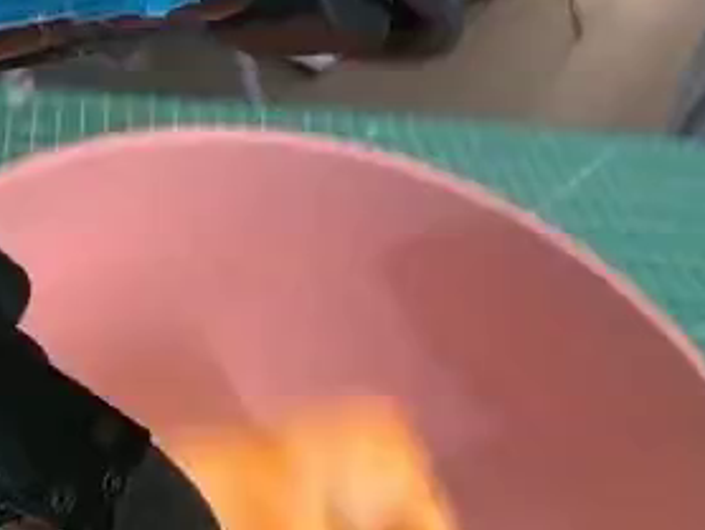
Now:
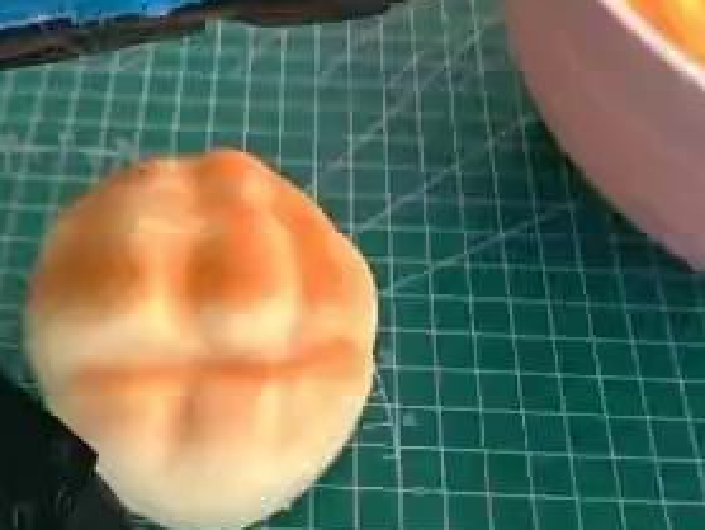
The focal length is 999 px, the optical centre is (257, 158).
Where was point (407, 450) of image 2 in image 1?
out of view
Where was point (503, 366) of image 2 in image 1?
out of view
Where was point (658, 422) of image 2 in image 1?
out of view
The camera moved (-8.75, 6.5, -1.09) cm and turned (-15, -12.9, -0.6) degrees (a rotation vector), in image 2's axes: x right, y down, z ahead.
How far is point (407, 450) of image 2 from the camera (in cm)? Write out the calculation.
Match in image 1: out of view, so can't triangulate
Depth ~ 21.6 cm
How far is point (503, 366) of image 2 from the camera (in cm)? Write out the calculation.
Match in image 1: out of view, so can't triangulate
Depth ~ 22.9 cm
